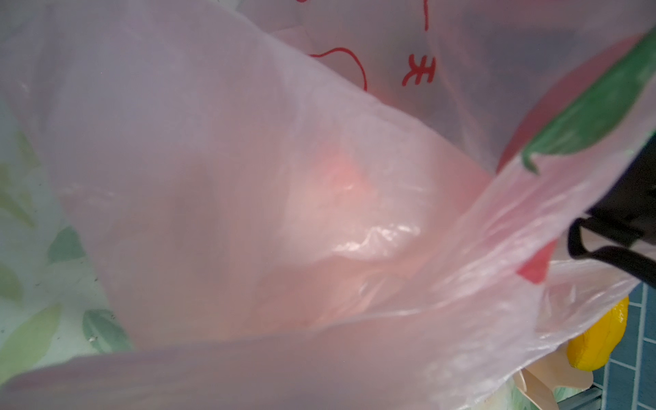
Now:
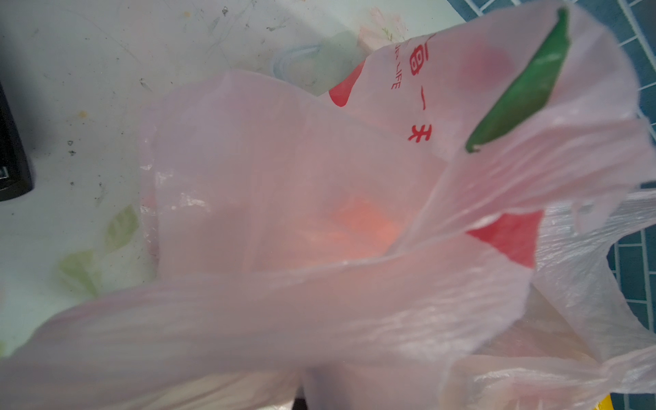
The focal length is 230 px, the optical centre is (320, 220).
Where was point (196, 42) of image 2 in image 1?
out of view
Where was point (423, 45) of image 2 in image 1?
moved
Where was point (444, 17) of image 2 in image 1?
out of view
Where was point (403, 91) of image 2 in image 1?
moved
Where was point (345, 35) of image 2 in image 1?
out of view
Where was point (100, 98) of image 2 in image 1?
out of view
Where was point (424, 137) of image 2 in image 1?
moved
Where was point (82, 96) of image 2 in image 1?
out of view
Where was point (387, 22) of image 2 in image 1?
out of view
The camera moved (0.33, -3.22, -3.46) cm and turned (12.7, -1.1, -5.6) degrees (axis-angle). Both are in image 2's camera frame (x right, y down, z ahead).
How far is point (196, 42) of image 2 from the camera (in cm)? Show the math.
In image 1: out of view, so can't triangulate
Estimated depth ≈ 19.5 cm
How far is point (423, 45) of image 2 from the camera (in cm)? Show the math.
In image 1: it moved, so can't triangulate
Estimated depth ≈ 9.9 cm
